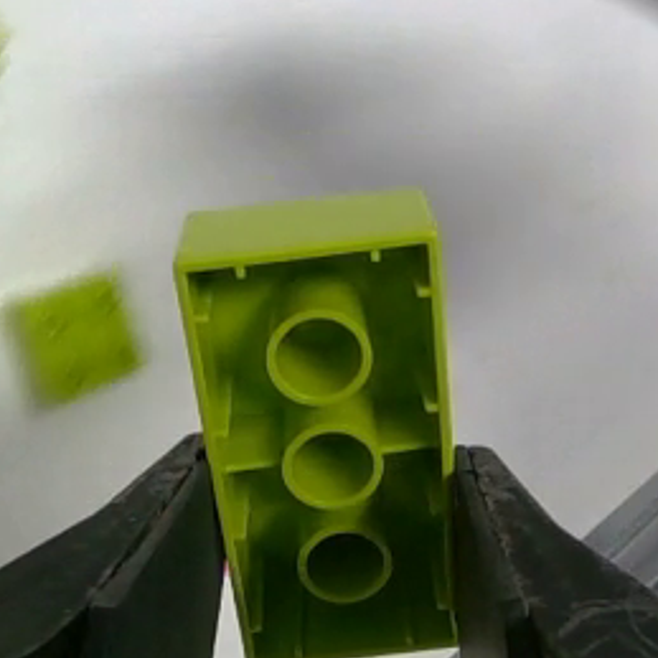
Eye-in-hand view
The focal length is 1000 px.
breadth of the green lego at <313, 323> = 0.032 metres.
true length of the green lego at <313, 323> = 0.067 metres.
